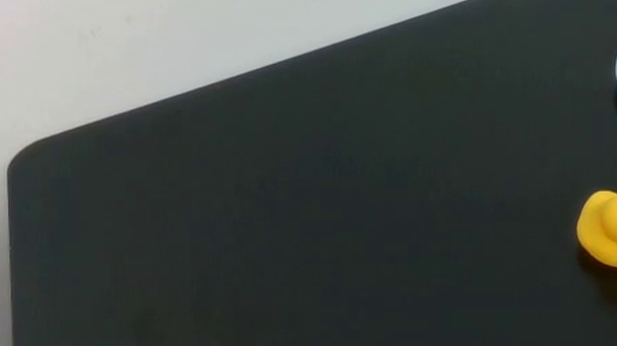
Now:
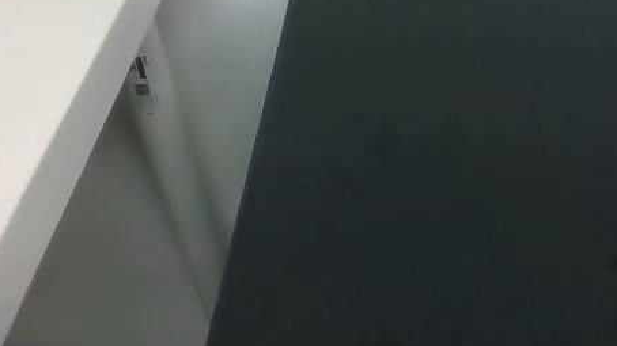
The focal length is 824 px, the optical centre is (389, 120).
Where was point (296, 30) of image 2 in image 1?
[24, 229]
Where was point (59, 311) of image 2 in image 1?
out of view
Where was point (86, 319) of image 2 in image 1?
out of view
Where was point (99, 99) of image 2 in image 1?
out of view
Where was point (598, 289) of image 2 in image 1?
out of view
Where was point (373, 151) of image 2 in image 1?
[135, 335]
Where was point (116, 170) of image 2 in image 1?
out of view
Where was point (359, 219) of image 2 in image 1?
out of view
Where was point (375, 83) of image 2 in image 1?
[119, 262]
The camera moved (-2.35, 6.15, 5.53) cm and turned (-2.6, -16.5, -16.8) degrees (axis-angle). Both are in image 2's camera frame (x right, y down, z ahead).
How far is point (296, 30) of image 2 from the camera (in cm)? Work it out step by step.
In image 1: (24, 229)
Lens distortion: small
Without the rotation = (24, 229) rotated by (2.6, 16.5, 16.8) degrees = (271, 116)
Parallax in y = 116 - 30 = 86 px
Pixels from centre = 116 - 120 = -4 px
Depth = (focal length · move down - pixels from centre · move ahead) / parallax = (824 · 6.15 - (-4) · 5.53) / 86 = (5067.6 - (-22.12)) / 86 = 5089.72 / 86 = 59.2 cm
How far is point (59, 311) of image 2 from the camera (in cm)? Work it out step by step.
In image 1: out of view, so can't triangulate
Depth by eye ≈ 89.0 cm
